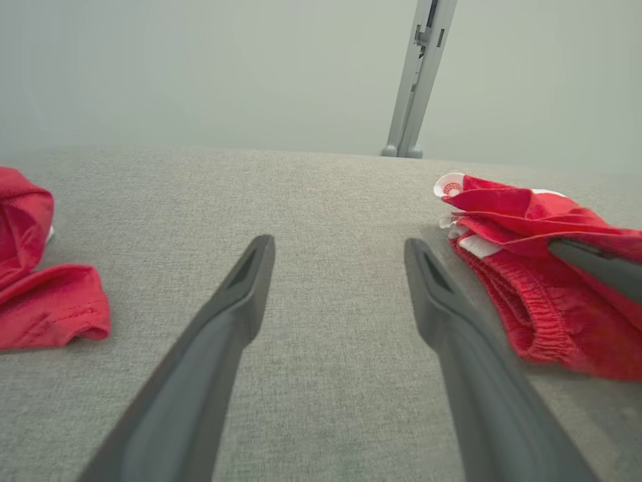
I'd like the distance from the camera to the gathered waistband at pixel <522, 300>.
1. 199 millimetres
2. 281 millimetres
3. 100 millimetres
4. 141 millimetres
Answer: 1. 199 millimetres
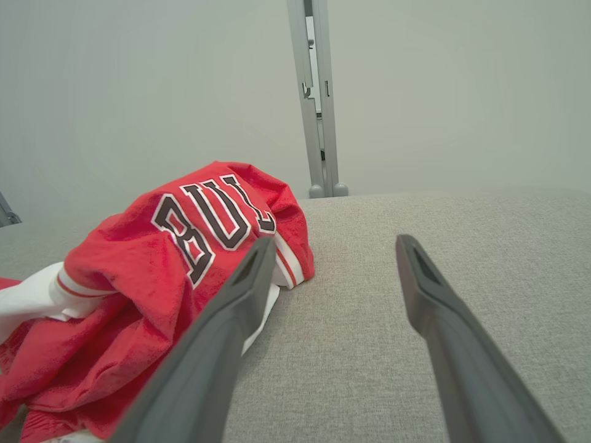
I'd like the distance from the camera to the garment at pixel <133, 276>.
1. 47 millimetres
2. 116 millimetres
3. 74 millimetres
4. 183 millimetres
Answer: 4. 183 millimetres
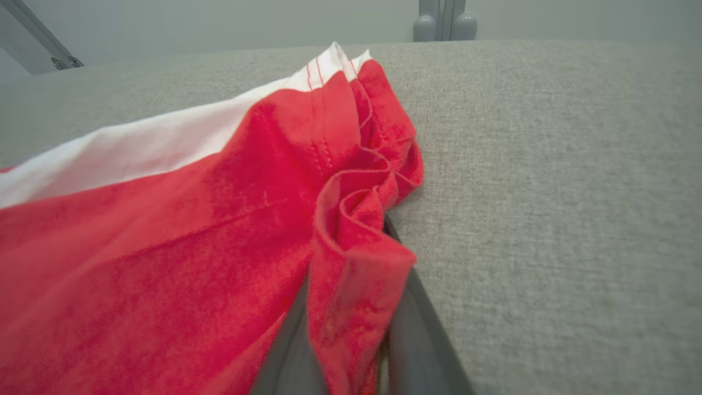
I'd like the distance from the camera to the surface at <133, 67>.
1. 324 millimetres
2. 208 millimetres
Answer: 2. 208 millimetres
